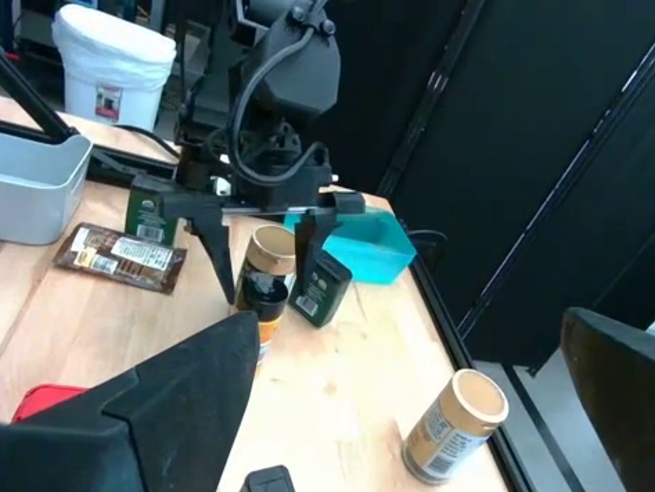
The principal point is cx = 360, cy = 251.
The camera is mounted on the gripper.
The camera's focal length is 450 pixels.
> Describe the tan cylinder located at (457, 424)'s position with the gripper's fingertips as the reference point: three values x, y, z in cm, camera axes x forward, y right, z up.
(28.7, 7.3, -13.5)
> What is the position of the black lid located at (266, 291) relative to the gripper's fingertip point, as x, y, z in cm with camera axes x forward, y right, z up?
(29.4, -9.8, -1.8)
